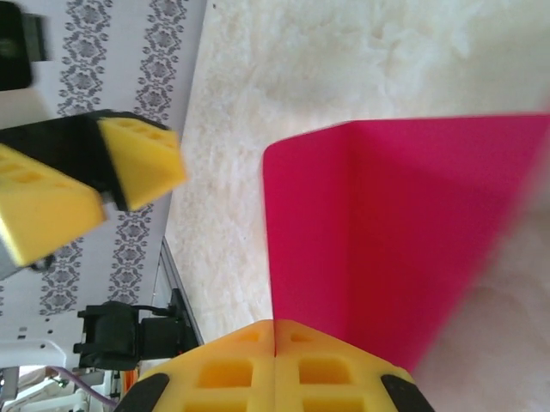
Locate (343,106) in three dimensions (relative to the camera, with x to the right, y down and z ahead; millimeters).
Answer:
(49, -75, 245)

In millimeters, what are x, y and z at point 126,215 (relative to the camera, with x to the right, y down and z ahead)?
(-320, 13, 724)

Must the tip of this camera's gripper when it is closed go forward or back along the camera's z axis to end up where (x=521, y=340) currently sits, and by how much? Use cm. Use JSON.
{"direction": "forward", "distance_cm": 3.7}

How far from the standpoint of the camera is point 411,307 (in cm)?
17.6

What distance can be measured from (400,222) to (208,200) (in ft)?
1.19

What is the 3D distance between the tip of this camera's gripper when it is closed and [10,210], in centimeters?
9.9

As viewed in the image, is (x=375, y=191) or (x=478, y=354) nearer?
(x=478, y=354)

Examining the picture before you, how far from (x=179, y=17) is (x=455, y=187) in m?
0.68

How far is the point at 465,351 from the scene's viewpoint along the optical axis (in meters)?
0.15

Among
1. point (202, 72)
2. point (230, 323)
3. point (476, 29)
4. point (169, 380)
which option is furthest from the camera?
point (202, 72)

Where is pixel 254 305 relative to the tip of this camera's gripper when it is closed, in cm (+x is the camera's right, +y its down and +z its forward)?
(-2.1, 5.9, 23.8)

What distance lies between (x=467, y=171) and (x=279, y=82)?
0.23m

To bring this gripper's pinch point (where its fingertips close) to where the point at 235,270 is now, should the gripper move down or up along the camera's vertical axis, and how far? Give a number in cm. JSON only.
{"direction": "down", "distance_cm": 3.4}

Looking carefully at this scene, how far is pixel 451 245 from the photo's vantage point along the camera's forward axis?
0.529 ft

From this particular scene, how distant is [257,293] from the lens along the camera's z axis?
33.0 cm

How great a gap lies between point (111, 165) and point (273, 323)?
14.9 cm

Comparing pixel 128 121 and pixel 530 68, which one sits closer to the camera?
pixel 530 68

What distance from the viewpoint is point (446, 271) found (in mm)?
162

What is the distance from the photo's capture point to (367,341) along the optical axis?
0.19 m

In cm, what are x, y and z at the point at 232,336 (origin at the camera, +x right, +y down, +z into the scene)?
(-1.0, 3.0, 7.9)

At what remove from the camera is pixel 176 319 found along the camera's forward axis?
50.1 centimetres

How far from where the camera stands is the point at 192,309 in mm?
516

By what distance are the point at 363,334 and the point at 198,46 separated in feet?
2.21

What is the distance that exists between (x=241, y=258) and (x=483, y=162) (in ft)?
0.89

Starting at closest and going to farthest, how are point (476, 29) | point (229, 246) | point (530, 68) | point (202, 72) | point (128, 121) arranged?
point (530, 68), point (476, 29), point (128, 121), point (229, 246), point (202, 72)

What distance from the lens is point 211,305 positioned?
440 mm

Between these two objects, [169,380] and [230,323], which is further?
[230,323]
